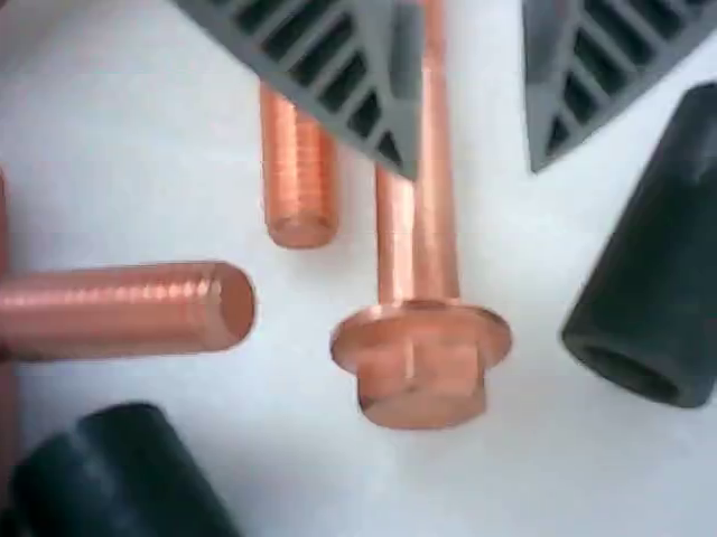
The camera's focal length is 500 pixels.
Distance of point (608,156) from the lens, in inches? 6.1 in
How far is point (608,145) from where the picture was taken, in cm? 15.4 cm
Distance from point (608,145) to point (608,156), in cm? 0.3 cm
